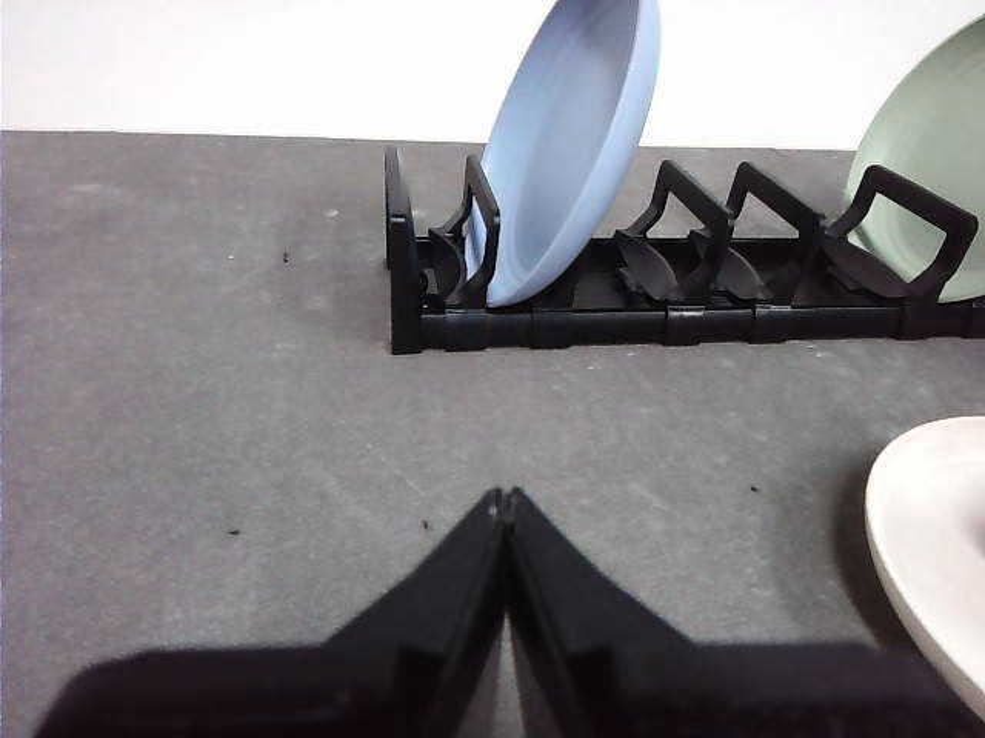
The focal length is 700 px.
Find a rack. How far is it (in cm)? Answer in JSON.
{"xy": [705, 285], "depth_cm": 40.7}
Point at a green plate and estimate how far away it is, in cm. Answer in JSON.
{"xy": [925, 134], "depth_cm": 49.9}
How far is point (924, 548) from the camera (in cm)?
28.3
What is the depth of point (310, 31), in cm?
64.0
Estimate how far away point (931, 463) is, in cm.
30.9
